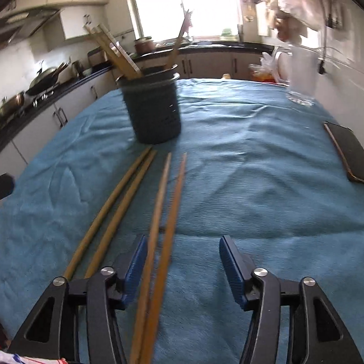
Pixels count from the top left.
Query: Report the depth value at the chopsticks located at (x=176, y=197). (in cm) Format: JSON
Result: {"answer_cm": 17.0}
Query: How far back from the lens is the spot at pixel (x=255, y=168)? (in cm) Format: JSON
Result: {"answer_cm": 18.5}
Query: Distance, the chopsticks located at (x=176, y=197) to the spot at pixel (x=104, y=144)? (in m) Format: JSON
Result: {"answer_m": 0.179}
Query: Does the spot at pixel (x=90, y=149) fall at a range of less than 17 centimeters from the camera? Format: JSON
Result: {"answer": false}
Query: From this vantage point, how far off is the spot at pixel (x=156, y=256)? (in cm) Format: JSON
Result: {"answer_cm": 13.0}
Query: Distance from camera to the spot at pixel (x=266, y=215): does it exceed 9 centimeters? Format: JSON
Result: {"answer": true}
